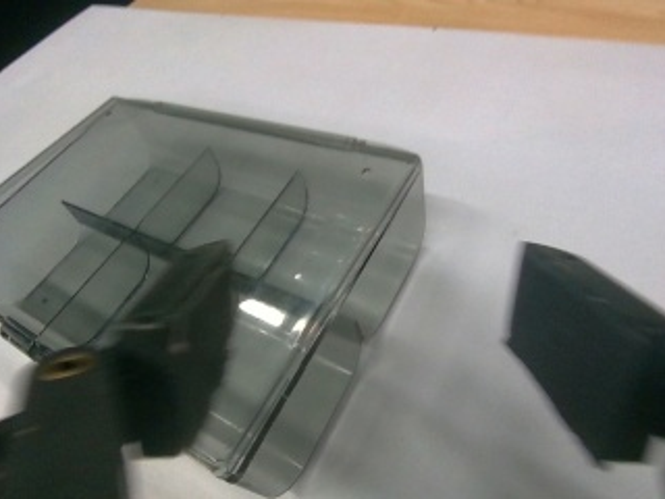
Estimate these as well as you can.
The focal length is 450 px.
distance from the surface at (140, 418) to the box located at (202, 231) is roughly 166 millimetres
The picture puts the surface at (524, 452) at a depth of 144 millimetres.
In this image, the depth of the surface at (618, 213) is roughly 188 millimetres.
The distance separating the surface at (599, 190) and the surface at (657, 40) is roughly 154 millimetres.
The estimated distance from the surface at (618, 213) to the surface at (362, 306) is 113 millimetres.
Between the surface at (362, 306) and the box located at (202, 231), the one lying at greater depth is the box located at (202, 231).
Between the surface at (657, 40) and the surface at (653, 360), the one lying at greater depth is the surface at (657, 40).
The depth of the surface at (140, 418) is 66 millimetres.
